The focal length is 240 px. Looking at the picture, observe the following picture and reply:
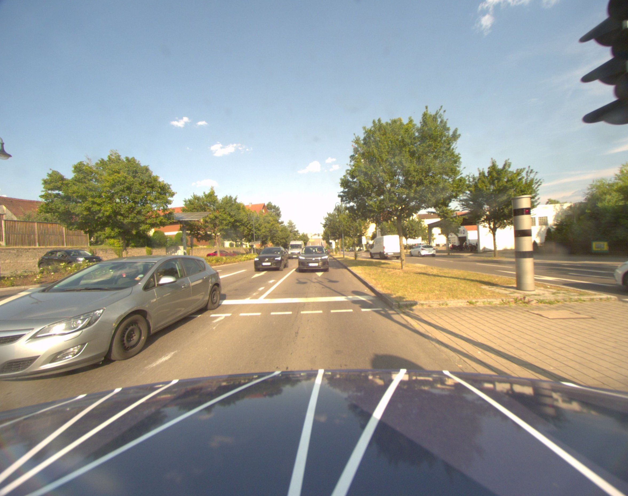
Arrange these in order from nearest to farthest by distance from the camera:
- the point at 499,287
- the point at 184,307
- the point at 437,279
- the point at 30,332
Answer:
the point at 30,332
the point at 184,307
the point at 499,287
the point at 437,279

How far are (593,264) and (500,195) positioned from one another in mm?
7823

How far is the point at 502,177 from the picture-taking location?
1888 centimetres

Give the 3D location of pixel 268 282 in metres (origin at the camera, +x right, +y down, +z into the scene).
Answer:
(-2.15, 1.63, 11.59)

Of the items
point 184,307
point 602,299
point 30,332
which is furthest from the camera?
point 602,299

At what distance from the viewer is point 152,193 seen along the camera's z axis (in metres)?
17.3

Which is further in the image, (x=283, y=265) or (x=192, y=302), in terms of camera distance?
(x=283, y=265)

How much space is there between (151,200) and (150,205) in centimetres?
101

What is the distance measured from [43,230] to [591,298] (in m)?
39.4

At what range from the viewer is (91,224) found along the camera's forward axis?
17.1 meters

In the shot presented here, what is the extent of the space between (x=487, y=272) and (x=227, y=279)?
1367 cm

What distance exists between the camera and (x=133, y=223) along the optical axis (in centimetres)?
1620

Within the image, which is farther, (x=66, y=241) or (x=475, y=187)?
(x=66, y=241)

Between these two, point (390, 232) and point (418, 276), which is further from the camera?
point (390, 232)

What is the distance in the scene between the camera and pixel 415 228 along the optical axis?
40.0 meters

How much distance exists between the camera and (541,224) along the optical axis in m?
27.1

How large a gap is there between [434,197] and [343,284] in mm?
5470

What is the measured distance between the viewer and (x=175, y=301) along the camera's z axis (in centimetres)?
461

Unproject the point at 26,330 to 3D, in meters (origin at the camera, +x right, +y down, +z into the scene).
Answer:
(-3.35, 0.96, 2.95)

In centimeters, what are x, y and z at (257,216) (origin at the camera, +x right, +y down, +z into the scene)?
(-869, -475, 3772)

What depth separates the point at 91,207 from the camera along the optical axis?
14.8 metres

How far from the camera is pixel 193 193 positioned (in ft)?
88.7

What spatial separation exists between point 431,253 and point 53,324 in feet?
94.5
